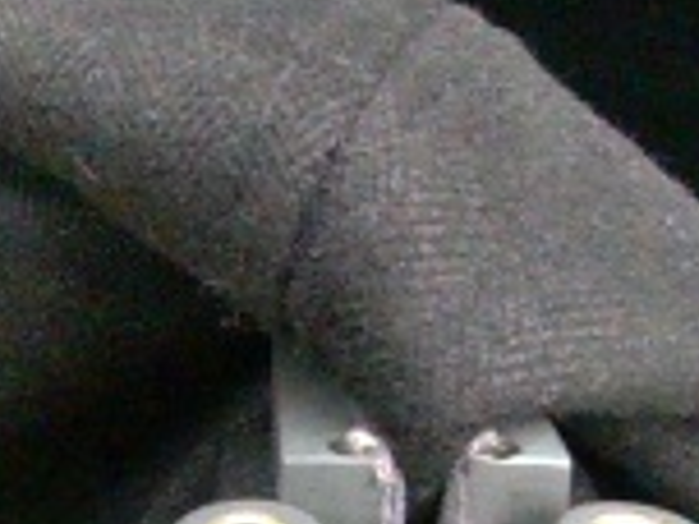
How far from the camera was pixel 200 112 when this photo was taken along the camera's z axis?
0.09m

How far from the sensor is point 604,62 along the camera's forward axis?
1.37 meters

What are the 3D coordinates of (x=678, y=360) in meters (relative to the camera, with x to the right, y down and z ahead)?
(0.028, 0.009, 0.087)

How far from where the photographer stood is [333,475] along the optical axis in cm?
8.1

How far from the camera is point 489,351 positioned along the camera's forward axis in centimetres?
8.4

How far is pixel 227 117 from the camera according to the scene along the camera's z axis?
8.5 cm

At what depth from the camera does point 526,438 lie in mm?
84

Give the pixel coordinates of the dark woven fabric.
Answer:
(71, 264)

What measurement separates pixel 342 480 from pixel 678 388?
0.098 ft

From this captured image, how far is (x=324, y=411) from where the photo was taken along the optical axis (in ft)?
0.29

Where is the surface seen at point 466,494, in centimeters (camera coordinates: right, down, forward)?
(1.0, 1.9, 8.2)

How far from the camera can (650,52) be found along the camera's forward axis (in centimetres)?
133.2
